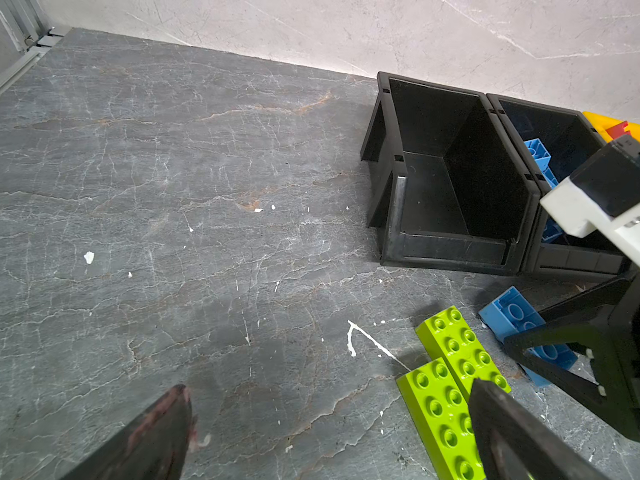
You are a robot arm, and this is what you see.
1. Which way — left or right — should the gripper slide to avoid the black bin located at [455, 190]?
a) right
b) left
b
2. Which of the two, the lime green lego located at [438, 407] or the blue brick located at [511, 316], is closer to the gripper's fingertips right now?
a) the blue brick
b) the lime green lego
b
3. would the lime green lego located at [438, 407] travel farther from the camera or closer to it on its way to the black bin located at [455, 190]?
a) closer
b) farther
b
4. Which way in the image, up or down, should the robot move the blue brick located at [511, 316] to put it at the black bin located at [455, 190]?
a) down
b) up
b
